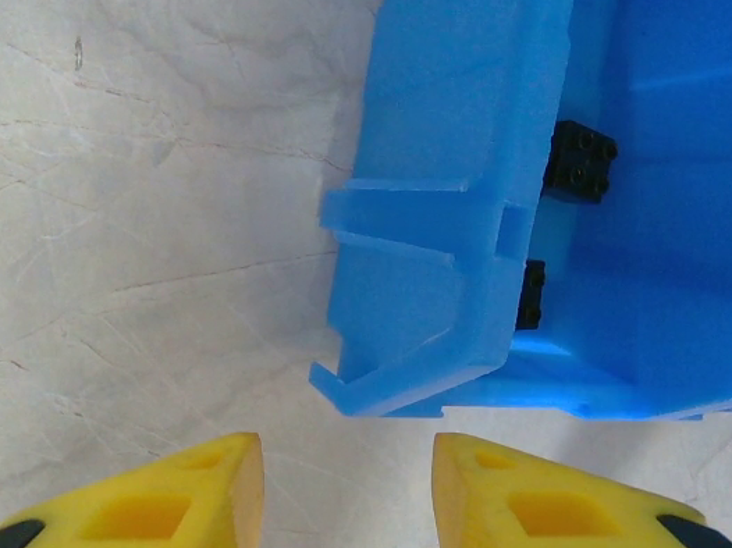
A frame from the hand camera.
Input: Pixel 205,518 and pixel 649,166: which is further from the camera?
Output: Pixel 649,166.
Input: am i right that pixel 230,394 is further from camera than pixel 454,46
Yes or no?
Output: Yes.
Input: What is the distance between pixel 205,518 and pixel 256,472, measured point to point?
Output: Around 24 mm.
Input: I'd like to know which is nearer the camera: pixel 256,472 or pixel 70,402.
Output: Pixel 256,472.
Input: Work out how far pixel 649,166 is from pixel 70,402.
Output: Around 258 mm.
